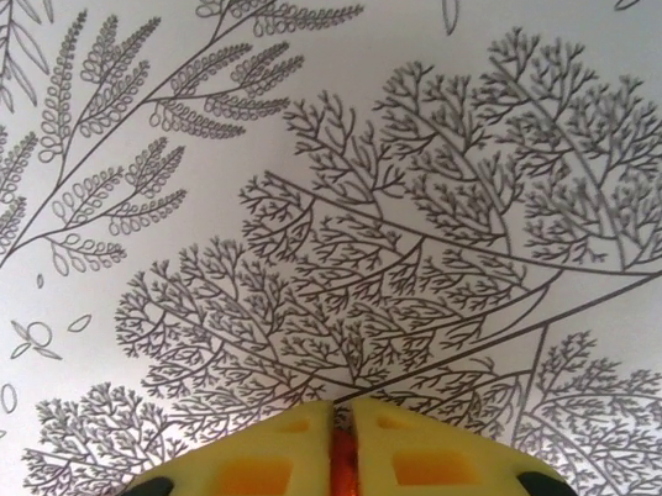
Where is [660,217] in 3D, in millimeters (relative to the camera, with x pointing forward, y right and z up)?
(74, 52, 5)

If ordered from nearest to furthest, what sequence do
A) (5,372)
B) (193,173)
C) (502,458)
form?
(502,458) < (193,173) < (5,372)

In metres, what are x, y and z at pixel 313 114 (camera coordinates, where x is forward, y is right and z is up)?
(0.080, -0.003, 0.022)

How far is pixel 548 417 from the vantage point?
0.283ft

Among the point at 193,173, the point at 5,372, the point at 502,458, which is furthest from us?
the point at 5,372

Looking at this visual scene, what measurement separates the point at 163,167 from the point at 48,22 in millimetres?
32

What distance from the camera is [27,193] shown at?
3.73 inches

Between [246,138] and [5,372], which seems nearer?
[246,138]

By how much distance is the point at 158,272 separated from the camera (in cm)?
9.4

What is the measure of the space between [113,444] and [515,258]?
0.308 feet

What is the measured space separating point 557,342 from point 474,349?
1.4 cm

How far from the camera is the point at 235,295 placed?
9.2cm

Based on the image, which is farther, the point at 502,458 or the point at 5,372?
the point at 5,372

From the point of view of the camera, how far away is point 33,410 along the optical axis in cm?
10.9

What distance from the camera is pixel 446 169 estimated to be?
0.257ft

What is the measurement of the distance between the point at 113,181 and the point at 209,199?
0.02 metres

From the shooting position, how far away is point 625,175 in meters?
0.07

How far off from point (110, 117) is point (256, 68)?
0.03m

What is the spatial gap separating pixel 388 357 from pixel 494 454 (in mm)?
26

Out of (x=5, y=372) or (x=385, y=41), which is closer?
(x=385, y=41)

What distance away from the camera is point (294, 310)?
0.297ft

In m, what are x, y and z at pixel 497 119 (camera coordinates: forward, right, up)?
(0.075, 0.026, 0.020)

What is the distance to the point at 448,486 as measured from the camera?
61mm
